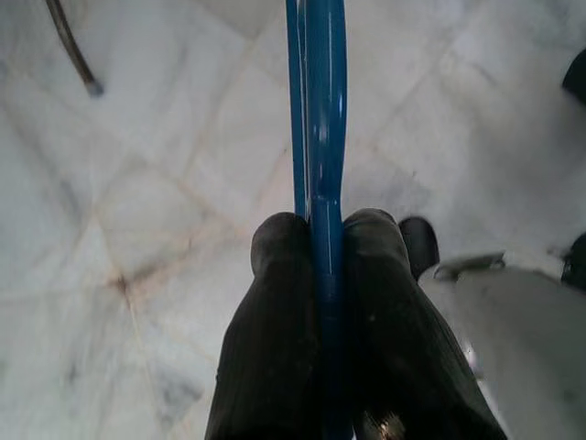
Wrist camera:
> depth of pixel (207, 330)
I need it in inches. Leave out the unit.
25.2
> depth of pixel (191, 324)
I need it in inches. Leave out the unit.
25.4
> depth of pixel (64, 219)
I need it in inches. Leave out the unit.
26.9
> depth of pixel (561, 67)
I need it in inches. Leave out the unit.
21.9
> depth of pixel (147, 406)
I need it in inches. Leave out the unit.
25.9
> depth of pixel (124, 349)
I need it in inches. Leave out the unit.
26.1
